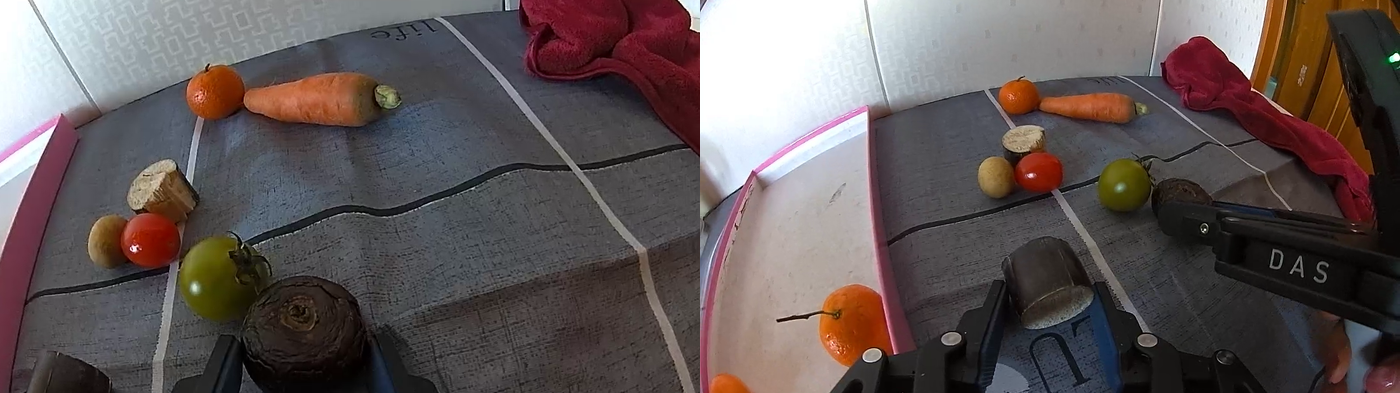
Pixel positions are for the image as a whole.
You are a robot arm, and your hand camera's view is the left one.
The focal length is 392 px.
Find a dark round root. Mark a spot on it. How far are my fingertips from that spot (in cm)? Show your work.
Where the fingertips would meet: pixel (306, 348), depth ~ 12.9 cm
Dark round root: pixel (305, 338), depth ~ 11.2 cm
Forward = object depth - fingertip depth = 11.2 - 12.9 = -1.7 cm
Right of the fingertips ~ -0.1 cm
Down from the fingertips ~ -0.8 cm
Total distance = sqrt(forward**2 + right**2 + down**2) = sqrt((-1.7)**2 + (-0.1)**2 + (-0.8)**2) = 1.9 cm
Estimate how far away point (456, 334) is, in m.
0.120
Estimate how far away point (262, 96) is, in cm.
22.5
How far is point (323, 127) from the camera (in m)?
0.211
